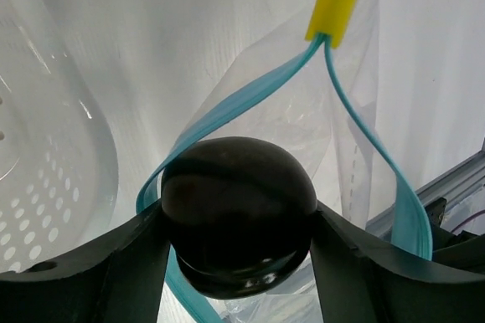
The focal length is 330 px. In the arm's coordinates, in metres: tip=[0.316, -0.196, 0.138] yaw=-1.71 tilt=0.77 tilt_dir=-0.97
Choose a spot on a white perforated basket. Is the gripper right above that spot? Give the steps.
White perforated basket: pixel (48, 166)
Where the gripper would land: (241, 206)
Error right in the image ≈ -0.066 m
Error up in the image ≈ -0.009 m (as if seen from straight overhead; perspective puts the point's pixel above the landing spot)
Image right, in the arm's axes = (cos(yaw), sin(yaw)) = (cos(-1.71), sin(-1.71)) = (-0.139, -0.990)
Image up, in the arm's axes = (-sin(yaw), cos(yaw)) = (0.990, -0.139)
Move = error right × image right + error up × image up = -0.066 × (-0.139, -0.990) + (-0.009) × (0.990, -0.139) = (0.000, 0.067) m
New position = tip + move = (0.316, -0.196) + (0.000, 0.067) = (0.316, -0.129) m
Distance to move = √(0.000² + 0.067²) = 0.067 m
Lined up (within 0.02 m)? 0.067 ≥ 0.02, so no
